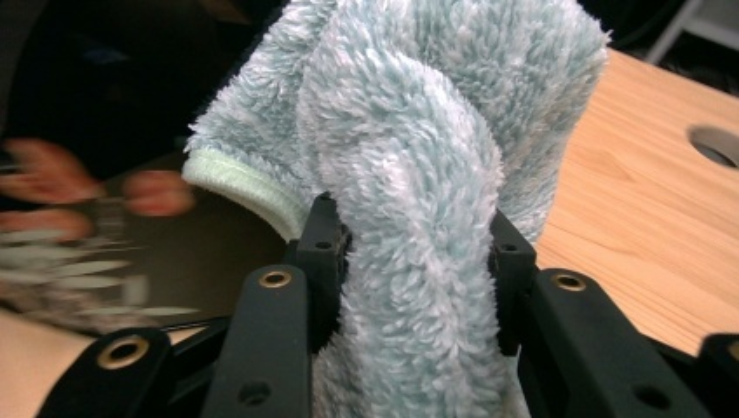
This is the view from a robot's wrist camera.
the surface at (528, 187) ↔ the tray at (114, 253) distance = 5.4 inches
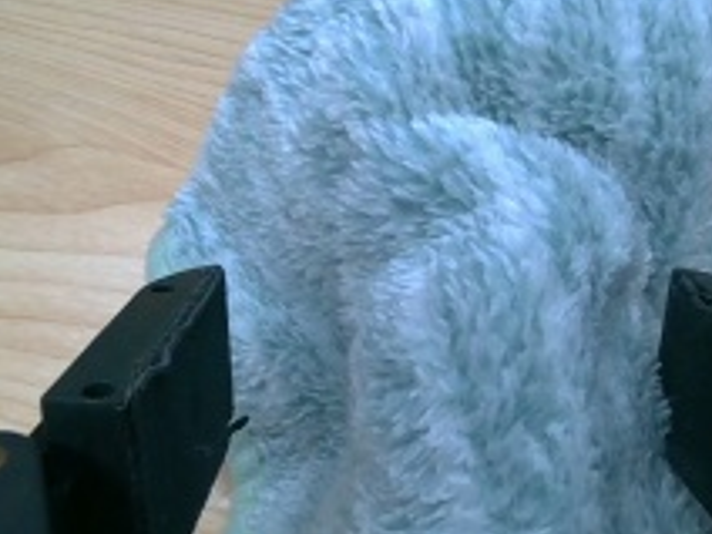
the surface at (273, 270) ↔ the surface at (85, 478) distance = 1.8 inches
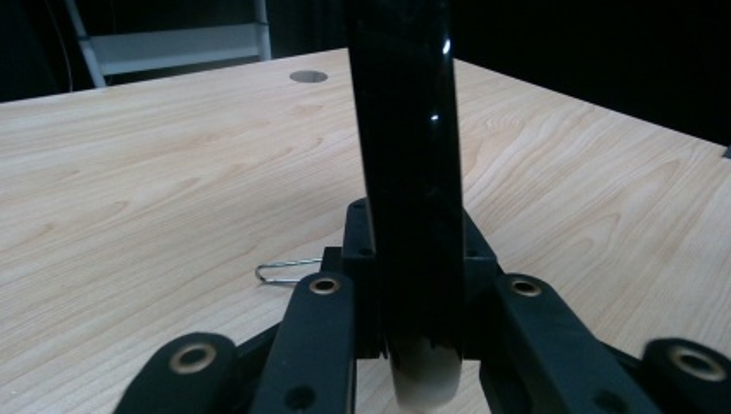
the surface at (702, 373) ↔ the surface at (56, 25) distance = 75.4 inches
